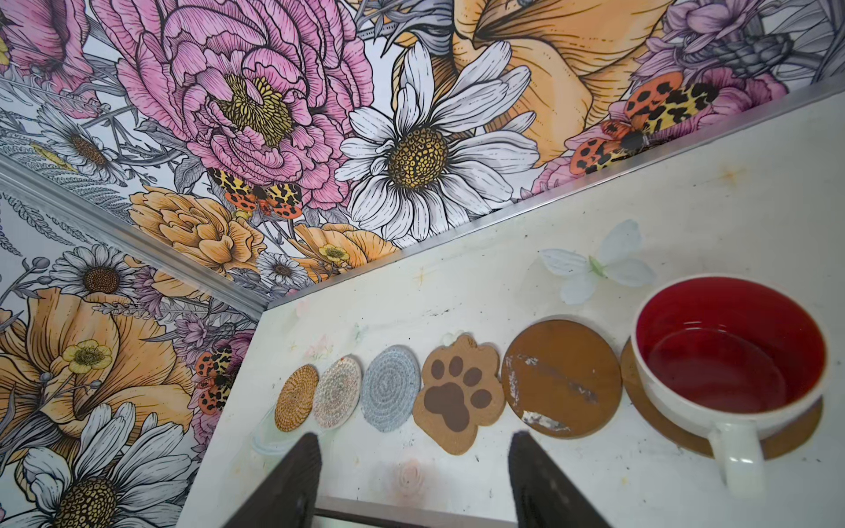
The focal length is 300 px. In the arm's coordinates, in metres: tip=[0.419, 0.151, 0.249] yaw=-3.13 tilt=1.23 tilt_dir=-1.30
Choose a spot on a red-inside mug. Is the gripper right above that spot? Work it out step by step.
Red-inside mug: pixel (732, 348)
Going straight down, the gripper lands at: (576, 500)
Gap right in the picture: about 0.142 m
Gap up in the picture: about 0.081 m
Picture right, in the arm's axes = (cos(yaw), sin(yaw)) = (cos(-3.13), sin(-3.13)) = (-1.000, -0.012)
Picture up, in the arm's axes = (-sin(yaw), cos(yaw)) = (0.012, -1.000)
Move = gap right * picture right + gap up * picture up = 0.142 * (-1.000, -0.012) + 0.081 * (0.012, -1.000) = (-0.141, -0.083) m
Goal = tip + move = (0.419, 0.151) + (-0.141, -0.083) = (0.278, 0.068) m
Length of the move = sqrt((-0.141)^2 + (-0.083)^2) = 0.164 m
Lined up (within 0.02 m)? 0.164 >= 0.02, so no
